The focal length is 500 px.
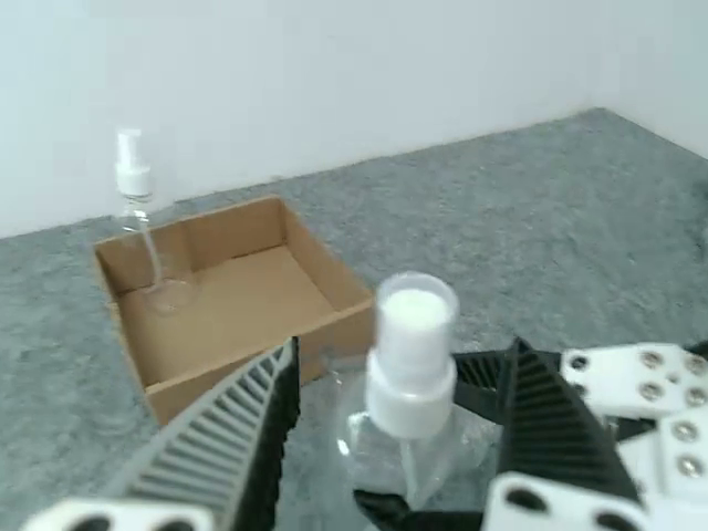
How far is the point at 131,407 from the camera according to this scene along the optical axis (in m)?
0.359

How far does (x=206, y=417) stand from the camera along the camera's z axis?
0.094 m

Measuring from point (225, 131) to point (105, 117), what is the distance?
120 mm

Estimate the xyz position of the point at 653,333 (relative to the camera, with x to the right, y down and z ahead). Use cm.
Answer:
(25.5, 5.4, 42.7)

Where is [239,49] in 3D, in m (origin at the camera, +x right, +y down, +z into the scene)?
(-0.117, -0.226, 0.513)

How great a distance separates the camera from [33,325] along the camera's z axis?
1.349 ft

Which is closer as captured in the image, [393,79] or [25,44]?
[25,44]

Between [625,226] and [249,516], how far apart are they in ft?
1.811

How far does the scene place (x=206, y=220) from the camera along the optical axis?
43.9 cm

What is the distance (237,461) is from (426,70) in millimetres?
617

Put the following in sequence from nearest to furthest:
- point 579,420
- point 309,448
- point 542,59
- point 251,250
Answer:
point 579,420
point 309,448
point 251,250
point 542,59

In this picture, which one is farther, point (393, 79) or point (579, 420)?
point (393, 79)

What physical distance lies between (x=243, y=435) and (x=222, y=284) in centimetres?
38.1

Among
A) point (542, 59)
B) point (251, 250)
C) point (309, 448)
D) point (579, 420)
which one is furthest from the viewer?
point (542, 59)

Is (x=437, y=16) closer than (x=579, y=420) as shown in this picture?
No

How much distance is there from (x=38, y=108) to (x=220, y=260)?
22.0 cm

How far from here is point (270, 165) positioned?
2.006 ft

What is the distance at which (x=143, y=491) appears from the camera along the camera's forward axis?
0.258 feet

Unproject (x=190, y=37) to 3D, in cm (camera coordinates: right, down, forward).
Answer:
(-15.8, -22.6, 48.7)

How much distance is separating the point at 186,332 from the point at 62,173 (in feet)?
0.786

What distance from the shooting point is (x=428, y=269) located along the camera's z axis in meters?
0.483

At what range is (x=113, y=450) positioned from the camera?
1.092ft

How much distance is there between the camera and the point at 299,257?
1.557 feet
